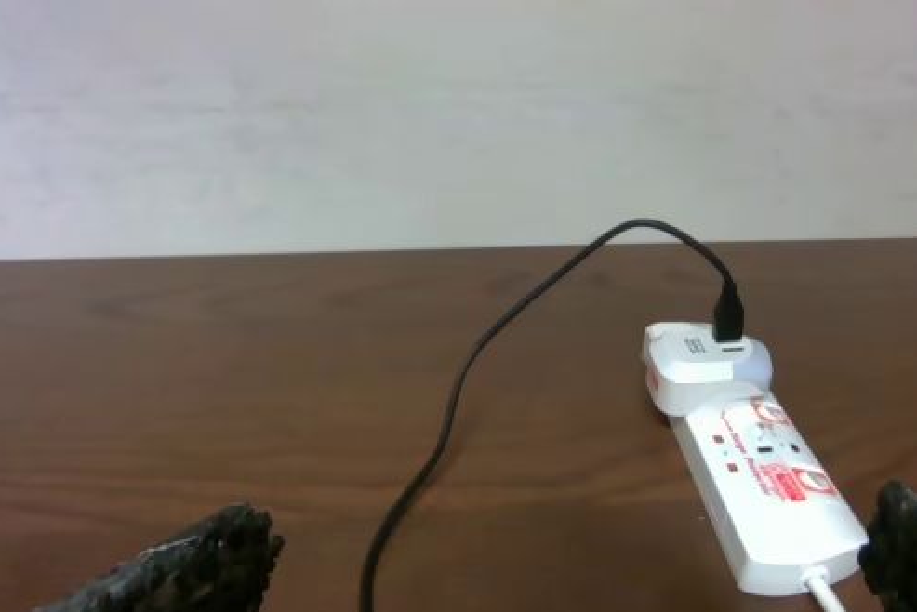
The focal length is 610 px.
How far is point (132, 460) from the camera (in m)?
0.349
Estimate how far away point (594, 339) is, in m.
0.471
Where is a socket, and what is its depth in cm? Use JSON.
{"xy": [761, 473], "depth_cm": 30.9}
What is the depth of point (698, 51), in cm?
55.0
